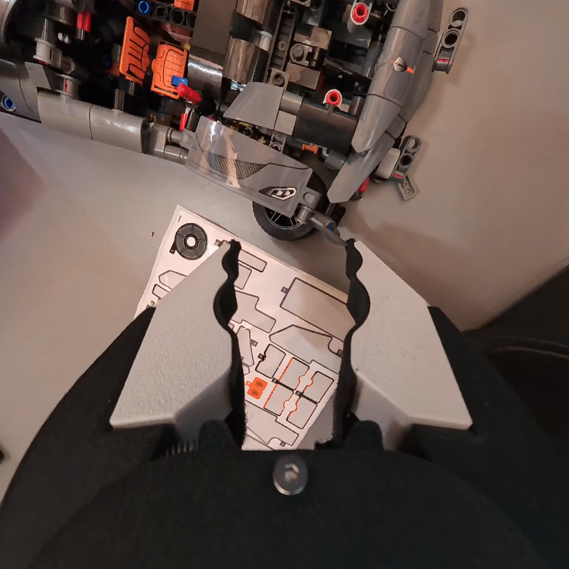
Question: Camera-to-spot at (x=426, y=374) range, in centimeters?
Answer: 7.0

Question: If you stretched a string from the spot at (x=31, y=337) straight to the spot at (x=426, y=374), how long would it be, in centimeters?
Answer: 28.0

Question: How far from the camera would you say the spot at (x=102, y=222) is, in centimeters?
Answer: 19.8

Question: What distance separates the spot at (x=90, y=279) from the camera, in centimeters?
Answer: 21.0

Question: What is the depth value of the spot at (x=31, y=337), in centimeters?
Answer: 23.1

